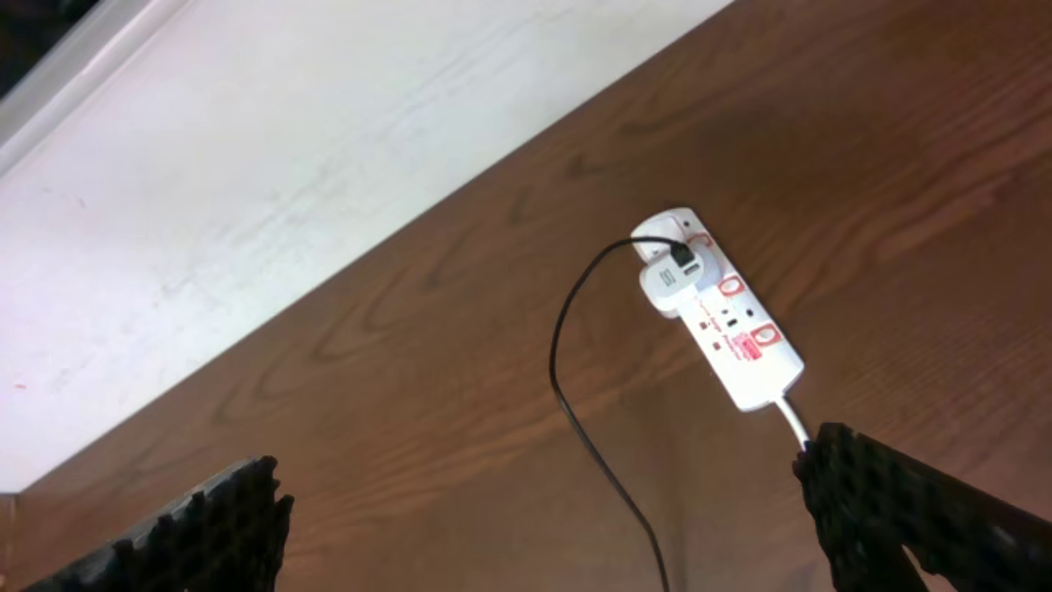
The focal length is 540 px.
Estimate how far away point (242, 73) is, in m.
0.492
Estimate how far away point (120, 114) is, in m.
0.481
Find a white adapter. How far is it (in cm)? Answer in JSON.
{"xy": [696, 288], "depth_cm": 47.0}
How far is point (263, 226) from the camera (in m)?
0.644
